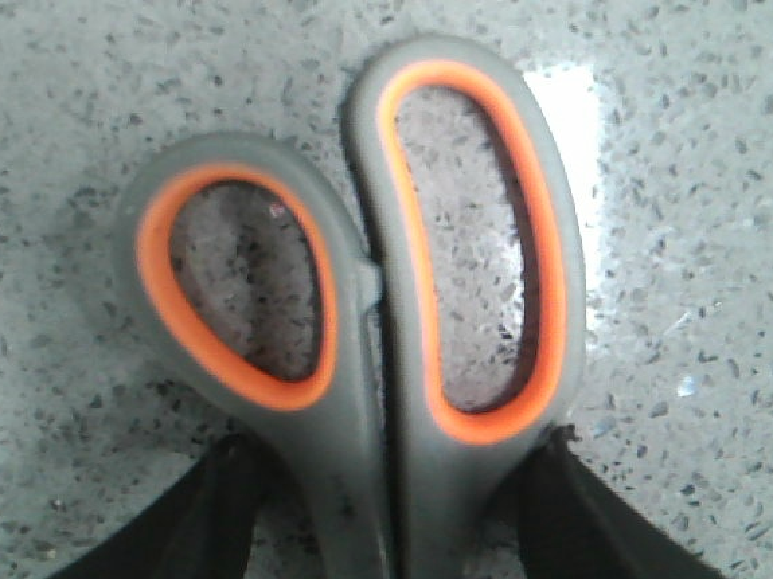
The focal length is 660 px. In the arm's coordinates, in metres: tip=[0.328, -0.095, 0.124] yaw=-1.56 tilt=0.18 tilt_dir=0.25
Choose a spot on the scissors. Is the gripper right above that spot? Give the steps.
Scissors: at (397, 511)
Where the gripper would land: (388, 483)
Offset right in the picture ≈ 0.002 m
Offset up in the picture ≈ -0.005 m
Picture right, in the arm's axes = (cos(yaw), sin(yaw)) = (cos(-1.56), sin(-1.56)) = (0.011, -1.000)
Picture up, in the arm's axes = (-sin(yaw), cos(yaw)) = (1.000, 0.011)
Move = offset right × picture right + offset up × picture up = 0.002 × (0.011, -1.000) + (-0.005) × (1.000, 0.011) = (-0.005, -0.002) m
Goal = tip + move = (0.328, -0.095) + (-0.005, -0.002) = (0.323, -0.097) m
Distance to move = √((-0.005)² + (-0.002)²) = 0.005 m
Lined up (within 0.02 m)? 0.005 < 0.02, so yes
